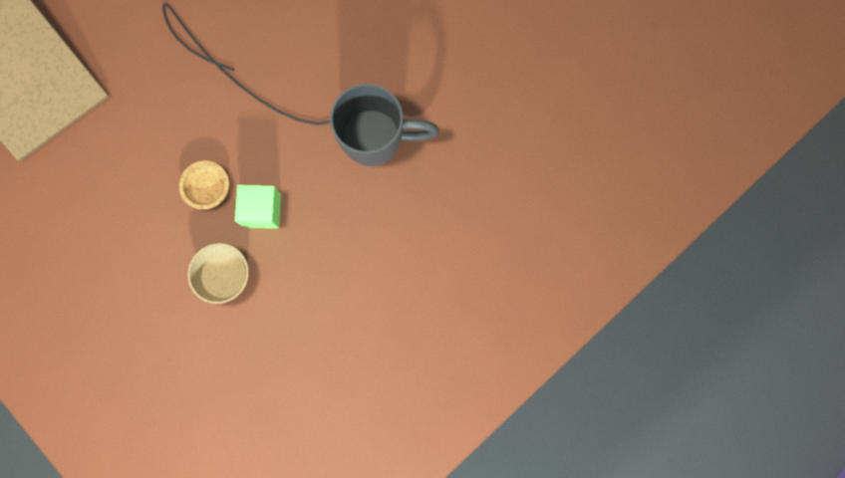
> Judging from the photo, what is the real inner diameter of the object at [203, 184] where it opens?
4 centimeters
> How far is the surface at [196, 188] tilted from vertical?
89 degrees
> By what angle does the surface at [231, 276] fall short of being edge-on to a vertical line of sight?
90 degrees
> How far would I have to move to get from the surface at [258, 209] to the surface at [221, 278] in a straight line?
9 centimeters
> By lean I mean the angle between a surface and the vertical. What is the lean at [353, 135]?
90 degrees
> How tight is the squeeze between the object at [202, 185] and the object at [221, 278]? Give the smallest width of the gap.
4 centimeters
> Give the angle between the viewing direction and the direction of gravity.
9 degrees
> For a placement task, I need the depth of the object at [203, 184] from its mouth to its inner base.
1 centimeter
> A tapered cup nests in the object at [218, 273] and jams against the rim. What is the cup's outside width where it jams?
6 centimeters
